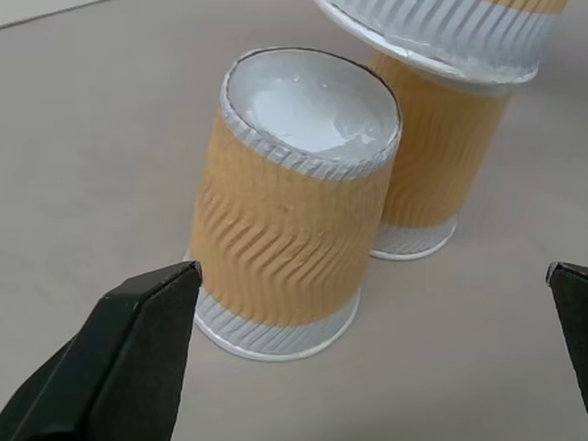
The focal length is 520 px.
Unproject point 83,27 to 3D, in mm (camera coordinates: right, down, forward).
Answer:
(-116, -108, 304)

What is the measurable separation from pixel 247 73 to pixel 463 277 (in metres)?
0.133

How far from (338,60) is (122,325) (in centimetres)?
11.4

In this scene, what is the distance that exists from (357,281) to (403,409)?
0.049 meters

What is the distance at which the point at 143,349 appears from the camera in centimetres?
7.3

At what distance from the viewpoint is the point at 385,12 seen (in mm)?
146

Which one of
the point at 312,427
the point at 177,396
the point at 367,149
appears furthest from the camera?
the point at 312,427

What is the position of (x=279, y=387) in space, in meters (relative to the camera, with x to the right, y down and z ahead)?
(-0.005, 0.058, 0.178)

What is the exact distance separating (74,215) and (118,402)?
165 mm

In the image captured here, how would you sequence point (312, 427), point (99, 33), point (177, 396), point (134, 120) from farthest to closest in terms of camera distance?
point (99, 33)
point (134, 120)
point (312, 427)
point (177, 396)

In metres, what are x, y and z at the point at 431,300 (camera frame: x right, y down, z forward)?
(0.057, 0.033, 0.213)

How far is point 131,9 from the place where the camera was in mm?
325

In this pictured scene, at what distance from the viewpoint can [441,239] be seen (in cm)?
23.1

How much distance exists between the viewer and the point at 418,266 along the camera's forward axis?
225 mm

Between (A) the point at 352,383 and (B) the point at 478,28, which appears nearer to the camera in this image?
(B) the point at 478,28

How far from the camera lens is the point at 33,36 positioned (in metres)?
0.290

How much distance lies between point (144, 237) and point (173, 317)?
13.3 cm

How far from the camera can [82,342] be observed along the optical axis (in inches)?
2.73

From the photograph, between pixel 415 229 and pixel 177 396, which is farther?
pixel 415 229

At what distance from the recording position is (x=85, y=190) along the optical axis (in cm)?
22.4

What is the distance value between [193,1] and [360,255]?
0.249 metres

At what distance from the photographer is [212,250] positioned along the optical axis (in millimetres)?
162

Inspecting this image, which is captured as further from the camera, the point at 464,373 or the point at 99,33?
the point at 99,33
